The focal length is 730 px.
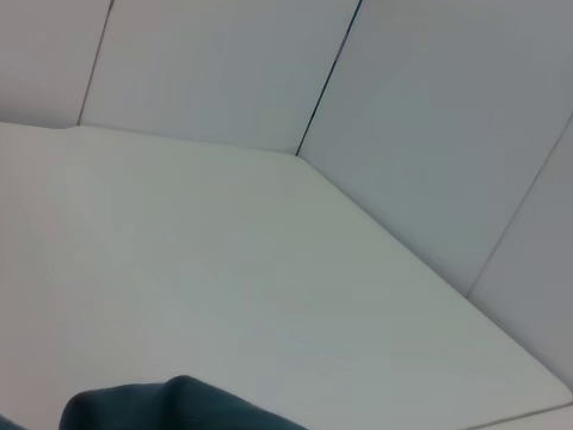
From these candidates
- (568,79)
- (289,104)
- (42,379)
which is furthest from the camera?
(289,104)

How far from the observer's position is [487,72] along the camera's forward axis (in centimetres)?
96.6

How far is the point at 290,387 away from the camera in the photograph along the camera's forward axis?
24.92 inches

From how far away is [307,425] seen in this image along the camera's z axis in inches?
23.44

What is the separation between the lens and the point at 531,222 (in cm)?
91.2

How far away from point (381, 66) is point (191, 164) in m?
0.32

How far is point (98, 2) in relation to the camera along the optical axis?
0.89 metres

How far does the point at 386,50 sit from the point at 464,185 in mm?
246

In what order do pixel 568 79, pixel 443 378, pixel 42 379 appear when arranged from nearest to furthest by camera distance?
1. pixel 42 379
2. pixel 443 378
3. pixel 568 79

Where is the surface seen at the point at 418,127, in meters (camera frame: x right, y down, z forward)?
(0.187, -0.124, 1.045)

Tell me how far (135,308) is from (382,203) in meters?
0.53

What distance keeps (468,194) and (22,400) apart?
663 mm

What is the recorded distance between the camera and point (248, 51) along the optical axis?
1.06 m

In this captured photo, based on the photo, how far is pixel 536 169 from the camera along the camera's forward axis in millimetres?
911

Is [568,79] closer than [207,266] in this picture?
No

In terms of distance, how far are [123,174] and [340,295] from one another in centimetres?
30.1

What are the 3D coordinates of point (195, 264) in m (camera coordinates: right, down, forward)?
(-0.096, 0.052, 0.760)

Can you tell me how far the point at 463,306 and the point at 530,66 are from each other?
0.31 metres

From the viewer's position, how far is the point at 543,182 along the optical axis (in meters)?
0.90

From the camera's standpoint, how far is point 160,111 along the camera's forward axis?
1.02 m

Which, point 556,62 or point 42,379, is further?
point 556,62

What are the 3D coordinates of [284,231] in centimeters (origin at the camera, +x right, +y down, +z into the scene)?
(-0.2, 2.1, 92.8)

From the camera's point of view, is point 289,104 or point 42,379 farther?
point 289,104
